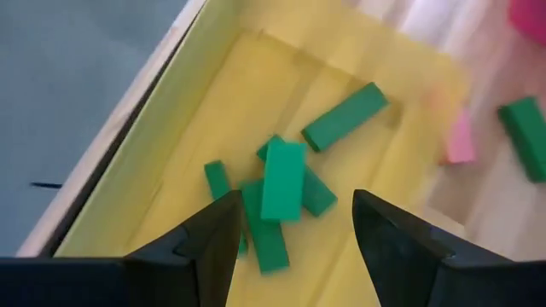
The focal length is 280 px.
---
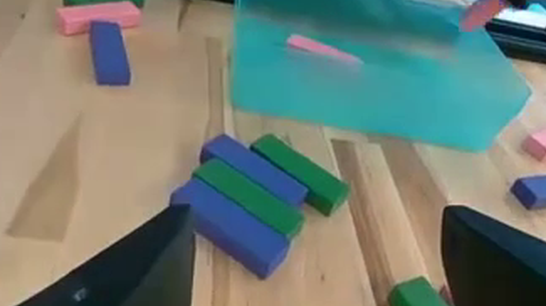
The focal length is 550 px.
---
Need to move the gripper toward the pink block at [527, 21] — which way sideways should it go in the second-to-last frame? Right.
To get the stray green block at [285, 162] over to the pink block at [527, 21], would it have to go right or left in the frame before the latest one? Right.
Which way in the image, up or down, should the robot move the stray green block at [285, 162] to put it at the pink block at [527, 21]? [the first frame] Up.
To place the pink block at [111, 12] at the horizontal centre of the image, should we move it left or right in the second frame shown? Right.
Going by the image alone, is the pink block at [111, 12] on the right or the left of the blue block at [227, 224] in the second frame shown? Left.
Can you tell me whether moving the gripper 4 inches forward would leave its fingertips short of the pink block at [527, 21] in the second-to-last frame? Yes.
